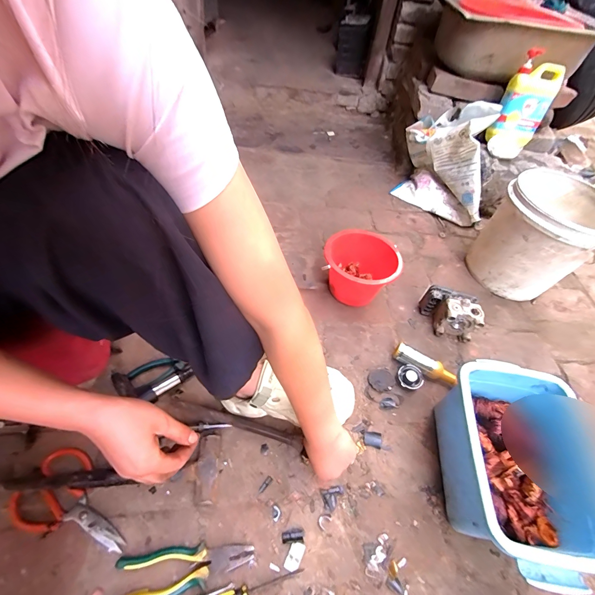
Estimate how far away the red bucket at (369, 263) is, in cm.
76.6
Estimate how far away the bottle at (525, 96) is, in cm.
93.9
